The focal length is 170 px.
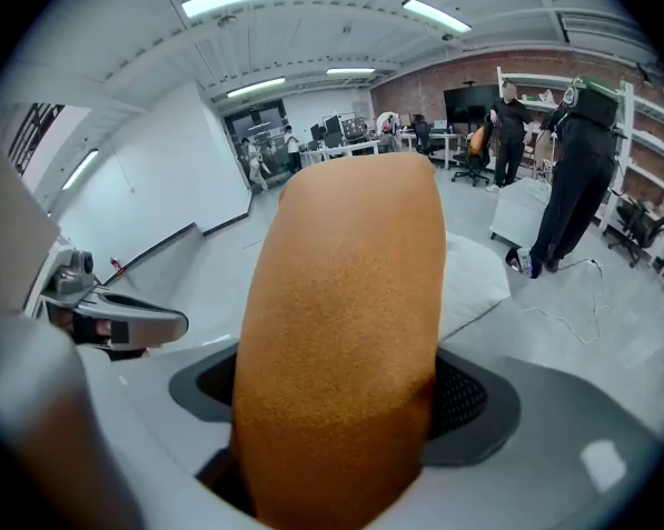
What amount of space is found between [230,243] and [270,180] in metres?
3.126

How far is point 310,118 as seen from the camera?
389.7 centimetres

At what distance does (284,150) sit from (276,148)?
9.32 inches

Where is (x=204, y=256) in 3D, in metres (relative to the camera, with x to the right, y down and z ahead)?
(-2.013, -0.125, 2.291)

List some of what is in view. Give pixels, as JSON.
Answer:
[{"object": "pillow", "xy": [347, 335]}]

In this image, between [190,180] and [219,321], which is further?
[190,180]

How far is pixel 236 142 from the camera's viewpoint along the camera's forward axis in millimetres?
3644

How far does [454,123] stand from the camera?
2312 millimetres

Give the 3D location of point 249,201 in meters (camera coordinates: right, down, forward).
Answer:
(-2.018, -1.533, 3.725)

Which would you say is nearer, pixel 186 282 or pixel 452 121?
pixel 186 282

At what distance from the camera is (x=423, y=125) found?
2.579 metres

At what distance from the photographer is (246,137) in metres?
3.675

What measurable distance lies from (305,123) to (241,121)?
178.9 cm

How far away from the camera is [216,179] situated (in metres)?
2.569

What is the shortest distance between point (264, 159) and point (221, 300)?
446.8cm

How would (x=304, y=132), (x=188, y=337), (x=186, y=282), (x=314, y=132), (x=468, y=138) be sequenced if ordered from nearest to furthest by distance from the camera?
(x=188, y=337) → (x=186, y=282) → (x=468, y=138) → (x=314, y=132) → (x=304, y=132)

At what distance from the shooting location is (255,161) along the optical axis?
3.842 meters

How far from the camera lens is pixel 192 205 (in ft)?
8.499
